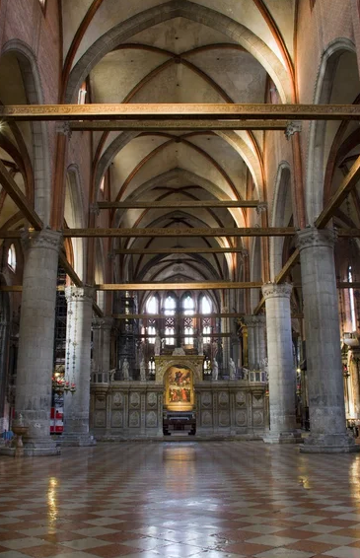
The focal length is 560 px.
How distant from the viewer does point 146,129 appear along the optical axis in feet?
60.0

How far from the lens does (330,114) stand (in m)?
12.7

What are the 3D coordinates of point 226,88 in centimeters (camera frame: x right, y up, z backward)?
(226, 931, -2711)

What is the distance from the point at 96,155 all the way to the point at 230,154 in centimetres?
939

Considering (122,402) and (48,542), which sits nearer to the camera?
(48,542)

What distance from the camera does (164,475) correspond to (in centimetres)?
1061

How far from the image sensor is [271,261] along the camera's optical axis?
83.7ft

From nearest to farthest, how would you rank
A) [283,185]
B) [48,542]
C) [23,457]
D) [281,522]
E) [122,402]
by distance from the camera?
1. [48,542]
2. [281,522]
3. [23,457]
4. [283,185]
5. [122,402]

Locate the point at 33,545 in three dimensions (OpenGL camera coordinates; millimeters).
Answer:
(-1165, -2115, -4449)

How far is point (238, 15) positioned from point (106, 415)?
814 inches

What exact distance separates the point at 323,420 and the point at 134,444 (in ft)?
39.0

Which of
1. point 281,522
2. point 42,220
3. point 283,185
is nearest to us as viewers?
point 281,522

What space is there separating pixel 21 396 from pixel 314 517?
12.4m

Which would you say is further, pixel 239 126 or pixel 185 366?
pixel 185 366

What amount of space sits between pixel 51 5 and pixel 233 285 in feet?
43.4

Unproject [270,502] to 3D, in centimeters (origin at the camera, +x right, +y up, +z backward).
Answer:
(110, -271, -679)

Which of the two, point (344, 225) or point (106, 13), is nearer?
point (106, 13)

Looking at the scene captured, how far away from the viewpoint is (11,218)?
31.6m

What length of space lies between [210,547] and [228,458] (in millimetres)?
11242

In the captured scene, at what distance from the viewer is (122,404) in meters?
30.6

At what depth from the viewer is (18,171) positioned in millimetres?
26979

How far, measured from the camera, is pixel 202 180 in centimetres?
3668

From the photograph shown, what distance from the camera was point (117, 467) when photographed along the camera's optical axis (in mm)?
12517
